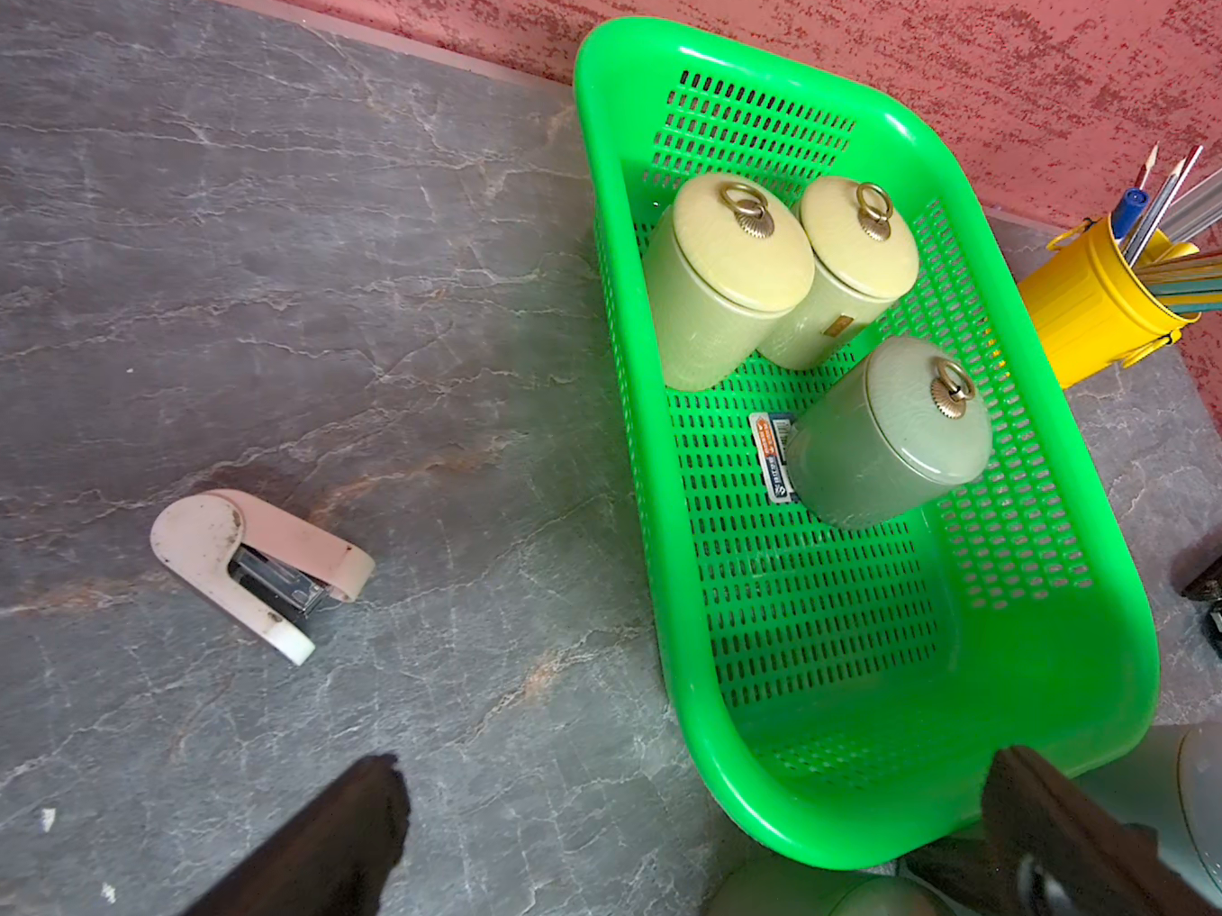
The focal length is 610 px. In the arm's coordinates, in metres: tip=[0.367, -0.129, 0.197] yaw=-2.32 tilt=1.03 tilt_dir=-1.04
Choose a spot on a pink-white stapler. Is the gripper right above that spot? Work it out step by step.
Pink-white stapler: pixel (257, 572)
Where the gripper would land: (496, 784)
Gap right in the picture ~ -0.100 m
Gap up in the picture ~ 0.064 m
Picture right, in the arm's axes = (cos(yaw), sin(yaw)) = (cos(-2.32), sin(-2.32)) = (-0.681, -0.732)
Picture up, in the arm's axes = (-sin(yaw), cos(yaw)) = (0.732, -0.681)
Move = gap right * picture right + gap up * picture up = -0.100 * (-0.681, -0.732) + 0.064 * (0.732, -0.681) = (0.115, 0.030) m
Target = tip + move = (0.367, -0.129) + (0.115, 0.030) = (0.482, -0.099) m
Length of the move = sqrt(0.115**2 + 0.030**2) = 0.119 m
Lined up (within 0.02 m)? 0.119 >= 0.02, so no
